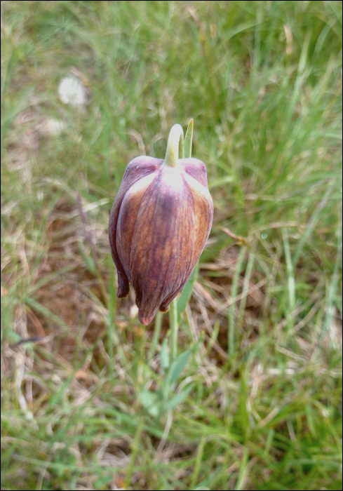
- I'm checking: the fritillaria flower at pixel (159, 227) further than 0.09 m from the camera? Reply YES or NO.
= YES
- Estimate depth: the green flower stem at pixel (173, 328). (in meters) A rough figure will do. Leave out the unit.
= 0.18
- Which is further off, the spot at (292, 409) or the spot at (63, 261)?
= spot at (63, 261)
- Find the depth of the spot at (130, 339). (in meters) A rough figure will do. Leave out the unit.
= 0.24
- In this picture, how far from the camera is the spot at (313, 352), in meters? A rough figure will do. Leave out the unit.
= 0.23
